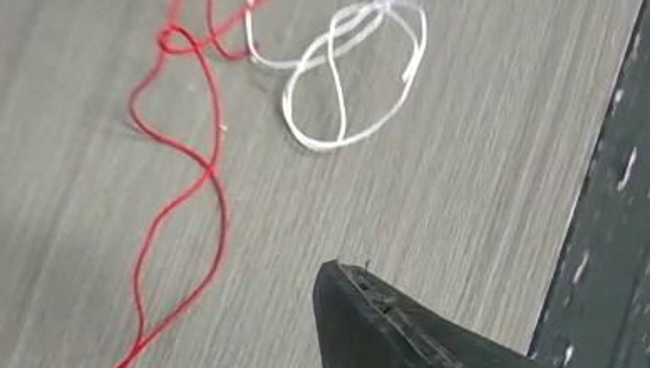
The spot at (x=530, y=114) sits 37.8cm from the camera.
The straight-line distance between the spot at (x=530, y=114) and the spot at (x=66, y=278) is 23.5cm.
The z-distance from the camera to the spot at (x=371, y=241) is 34.7cm.
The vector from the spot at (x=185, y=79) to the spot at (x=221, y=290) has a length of 9.7cm.
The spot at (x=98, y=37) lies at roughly 31.1cm from the camera.
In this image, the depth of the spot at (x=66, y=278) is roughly 30.0cm.
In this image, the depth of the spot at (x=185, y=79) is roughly 32.3cm.
